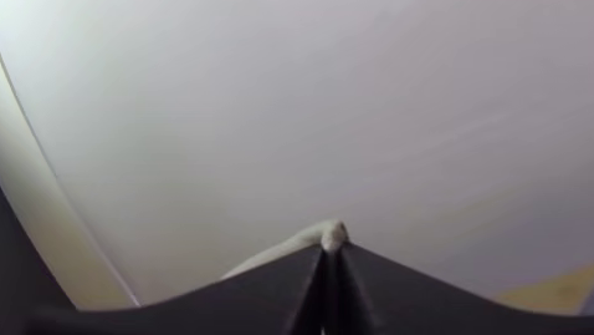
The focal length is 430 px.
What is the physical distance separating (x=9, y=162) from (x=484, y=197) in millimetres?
1592

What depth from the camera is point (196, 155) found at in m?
0.92

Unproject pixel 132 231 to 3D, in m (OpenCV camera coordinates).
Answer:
(-0.477, 0.186, 1.164)

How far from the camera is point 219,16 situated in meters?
0.75

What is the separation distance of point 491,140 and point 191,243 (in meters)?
0.76

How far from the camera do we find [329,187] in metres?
0.81

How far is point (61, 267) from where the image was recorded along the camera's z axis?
1.53m

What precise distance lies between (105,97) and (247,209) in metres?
0.46

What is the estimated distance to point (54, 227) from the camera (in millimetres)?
1406

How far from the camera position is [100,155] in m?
1.08

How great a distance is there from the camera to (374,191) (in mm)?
778

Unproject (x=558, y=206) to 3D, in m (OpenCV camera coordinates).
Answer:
(0.448, 0.073, 0.637)

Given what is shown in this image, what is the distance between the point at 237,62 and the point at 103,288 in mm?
1091

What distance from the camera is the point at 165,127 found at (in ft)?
3.04

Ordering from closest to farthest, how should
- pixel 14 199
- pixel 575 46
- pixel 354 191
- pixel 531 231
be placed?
1. pixel 575 46
2. pixel 531 231
3. pixel 354 191
4. pixel 14 199

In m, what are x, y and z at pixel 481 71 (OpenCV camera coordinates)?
(0.284, -0.147, 0.606)

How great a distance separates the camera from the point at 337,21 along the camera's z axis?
0.67 metres

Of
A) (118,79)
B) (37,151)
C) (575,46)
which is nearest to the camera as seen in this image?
(575,46)

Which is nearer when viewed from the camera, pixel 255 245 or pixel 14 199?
pixel 255 245

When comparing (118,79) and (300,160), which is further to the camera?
(118,79)

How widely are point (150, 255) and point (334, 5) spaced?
34.67 inches

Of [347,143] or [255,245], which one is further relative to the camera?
[255,245]

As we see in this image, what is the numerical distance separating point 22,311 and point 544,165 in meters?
1.82
